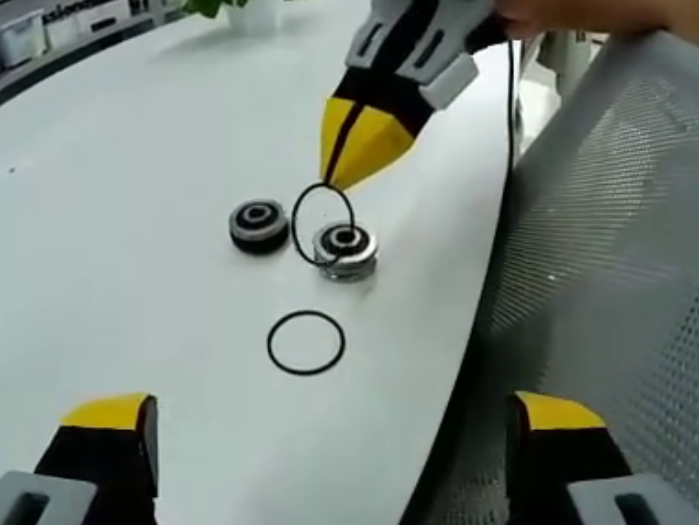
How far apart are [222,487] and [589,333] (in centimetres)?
19.8

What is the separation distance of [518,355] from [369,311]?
0.095 m

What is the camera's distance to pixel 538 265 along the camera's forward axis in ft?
0.819

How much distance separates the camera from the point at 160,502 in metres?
0.148

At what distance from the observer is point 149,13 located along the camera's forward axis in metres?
1.866

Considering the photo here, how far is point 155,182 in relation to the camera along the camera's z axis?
0.337 metres

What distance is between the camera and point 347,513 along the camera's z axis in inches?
5.96

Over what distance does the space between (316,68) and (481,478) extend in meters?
0.582

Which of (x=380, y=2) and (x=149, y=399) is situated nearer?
(x=149, y=399)

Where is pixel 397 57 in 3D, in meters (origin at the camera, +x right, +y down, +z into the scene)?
(0.028, -0.116, 0.198)

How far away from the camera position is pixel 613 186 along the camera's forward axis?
208mm

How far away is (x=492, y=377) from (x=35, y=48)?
8.231 feet

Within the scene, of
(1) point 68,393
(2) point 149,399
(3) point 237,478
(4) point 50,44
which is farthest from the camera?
(4) point 50,44

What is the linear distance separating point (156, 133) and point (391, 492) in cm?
45.0

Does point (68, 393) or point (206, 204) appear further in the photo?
point (206, 204)

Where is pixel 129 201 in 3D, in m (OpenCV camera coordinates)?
(-0.205, -0.053, 0.317)

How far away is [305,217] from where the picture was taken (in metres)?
0.295

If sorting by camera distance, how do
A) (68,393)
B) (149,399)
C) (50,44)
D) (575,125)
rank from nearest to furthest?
(149,399), (68,393), (575,125), (50,44)

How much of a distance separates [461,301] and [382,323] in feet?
0.173

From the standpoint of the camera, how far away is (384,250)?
26.9cm

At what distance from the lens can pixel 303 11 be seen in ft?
3.289

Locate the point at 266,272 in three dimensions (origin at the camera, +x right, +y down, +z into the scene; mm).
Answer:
(-55, 7, 256)

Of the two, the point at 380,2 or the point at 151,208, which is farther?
the point at 151,208
